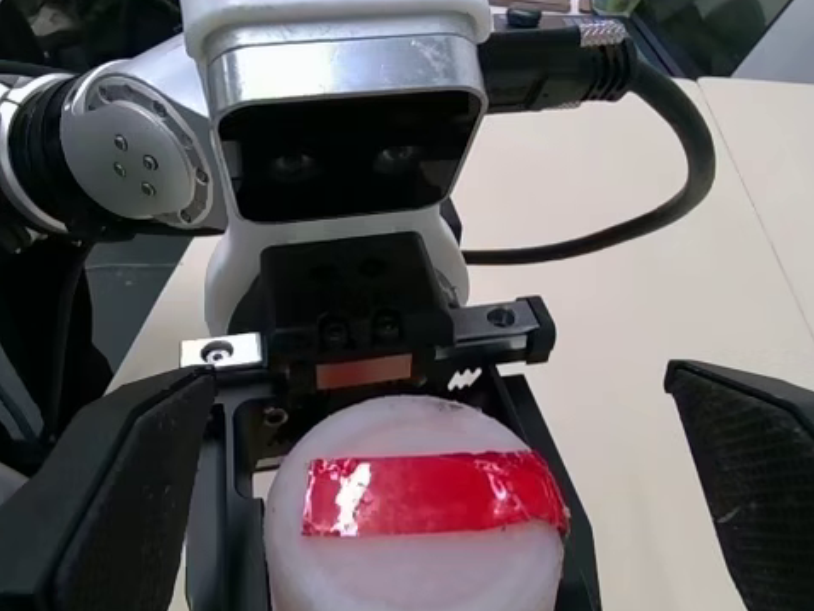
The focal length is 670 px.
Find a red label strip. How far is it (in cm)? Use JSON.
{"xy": [465, 491], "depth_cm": 9.1}
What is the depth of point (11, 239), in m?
0.287
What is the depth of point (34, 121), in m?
0.257
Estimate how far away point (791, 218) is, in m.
0.477
